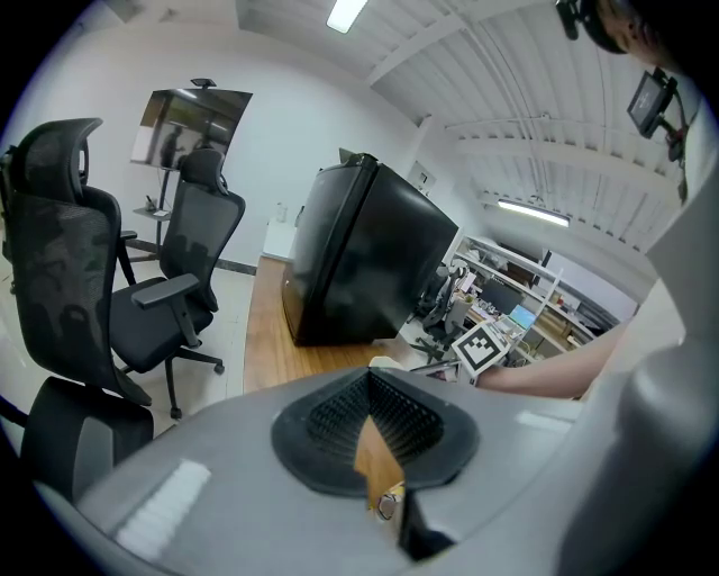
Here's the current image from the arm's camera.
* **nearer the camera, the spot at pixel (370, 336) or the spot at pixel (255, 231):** The spot at pixel (370, 336).
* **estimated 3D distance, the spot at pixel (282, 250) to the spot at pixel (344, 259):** 748 millimetres.
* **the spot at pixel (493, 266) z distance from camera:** 3435 millimetres.
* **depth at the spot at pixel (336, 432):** 73 millimetres.
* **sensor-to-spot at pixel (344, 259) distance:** 362 millimetres.
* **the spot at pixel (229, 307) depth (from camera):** 1297 millimetres.
